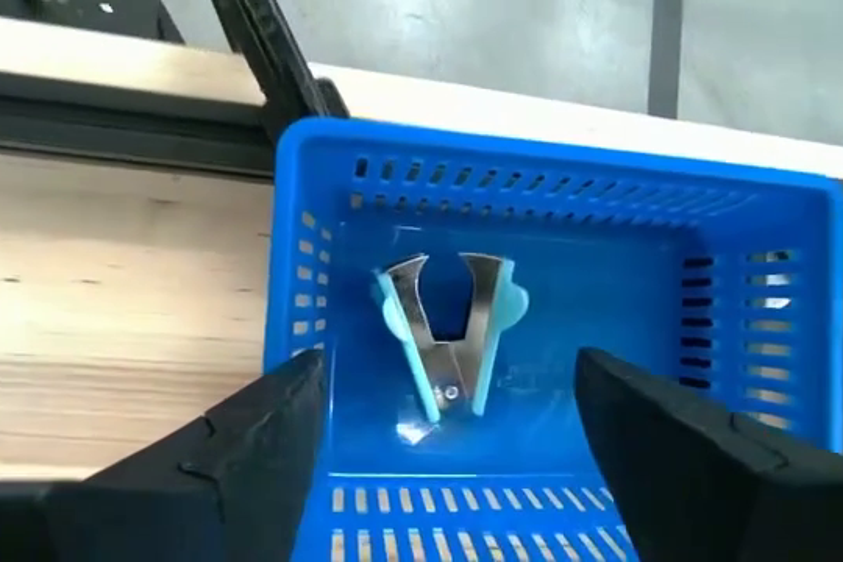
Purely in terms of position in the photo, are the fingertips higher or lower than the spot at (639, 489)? higher
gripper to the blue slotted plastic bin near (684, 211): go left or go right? right
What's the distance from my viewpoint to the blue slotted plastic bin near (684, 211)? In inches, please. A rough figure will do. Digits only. 6
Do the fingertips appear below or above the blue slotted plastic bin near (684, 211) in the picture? below
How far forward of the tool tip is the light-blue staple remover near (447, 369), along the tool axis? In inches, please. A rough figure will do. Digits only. 2
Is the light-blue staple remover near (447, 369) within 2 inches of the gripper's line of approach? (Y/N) Y
